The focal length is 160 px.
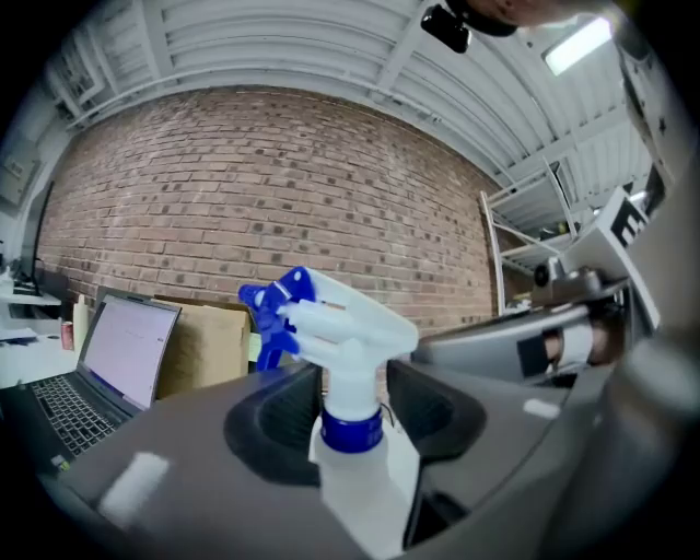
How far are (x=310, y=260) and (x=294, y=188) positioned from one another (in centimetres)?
32.5

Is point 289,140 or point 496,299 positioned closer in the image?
point 289,140

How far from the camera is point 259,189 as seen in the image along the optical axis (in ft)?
1.884

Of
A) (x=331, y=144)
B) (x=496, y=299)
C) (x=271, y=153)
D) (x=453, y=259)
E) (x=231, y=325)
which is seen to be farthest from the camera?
(x=496, y=299)

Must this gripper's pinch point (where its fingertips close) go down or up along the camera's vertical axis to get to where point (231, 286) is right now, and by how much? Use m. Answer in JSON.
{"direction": "up", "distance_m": 0.030}

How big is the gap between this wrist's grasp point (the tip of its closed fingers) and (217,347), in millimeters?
365

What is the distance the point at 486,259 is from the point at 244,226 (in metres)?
1.490

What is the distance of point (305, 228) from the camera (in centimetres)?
61.9

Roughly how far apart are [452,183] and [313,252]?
1167 mm

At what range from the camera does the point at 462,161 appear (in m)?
1.188

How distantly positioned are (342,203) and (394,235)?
279 millimetres

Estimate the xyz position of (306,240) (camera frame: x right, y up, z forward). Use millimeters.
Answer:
(-178, 151, 613)

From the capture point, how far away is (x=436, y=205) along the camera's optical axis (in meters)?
0.911

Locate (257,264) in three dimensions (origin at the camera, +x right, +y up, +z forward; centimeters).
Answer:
(-34.1, 5.4, 54.1)

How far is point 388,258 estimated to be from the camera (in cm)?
72.5

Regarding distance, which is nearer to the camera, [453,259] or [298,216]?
[298,216]

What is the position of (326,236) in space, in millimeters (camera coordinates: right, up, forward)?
(-106, 170, 643)

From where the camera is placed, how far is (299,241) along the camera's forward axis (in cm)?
60.3

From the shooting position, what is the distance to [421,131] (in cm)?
104.2

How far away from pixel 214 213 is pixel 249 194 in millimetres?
158

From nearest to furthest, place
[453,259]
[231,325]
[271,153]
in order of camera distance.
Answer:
[231,325], [271,153], [453,259]

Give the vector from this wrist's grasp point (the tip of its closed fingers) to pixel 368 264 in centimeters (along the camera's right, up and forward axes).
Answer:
(5.5, 11.7, 57.6)

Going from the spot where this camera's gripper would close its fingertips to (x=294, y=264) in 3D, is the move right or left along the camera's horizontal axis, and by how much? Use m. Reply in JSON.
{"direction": "left", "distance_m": 0.222}

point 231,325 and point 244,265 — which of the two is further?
point 244,265

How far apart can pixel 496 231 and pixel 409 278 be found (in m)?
1.072

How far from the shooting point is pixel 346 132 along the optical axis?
76.4cm

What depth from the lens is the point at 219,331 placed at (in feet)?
0.980
